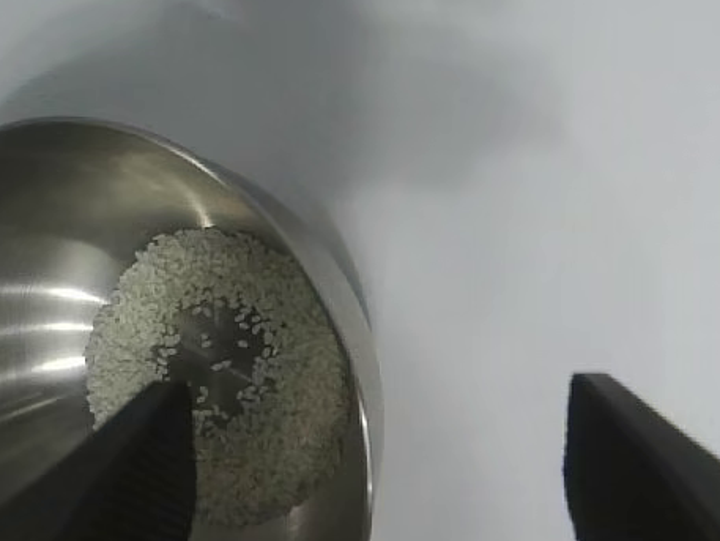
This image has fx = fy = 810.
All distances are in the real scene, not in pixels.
[request] Give an estimate of the distance between the point at (170, 238) and the point at (506, 202).
[reply] Roughly 0.140 m.
[request] Check whether the distance from the camera to the point at (530, 123) is below 0.2 m.
[reply] No.
[request] Tell me the distance from the viewpoint to the point at (493, 29).
[reply] Roughly 0.298 m.
[request] dist the point at (703, 8) to the point at (287, 380)?
[reply] Roughly 0.207 m.
[request] Calculate the distance from the point at (530, 123) to the point at (493, 29).
[reply] Roughly 0.038 m.
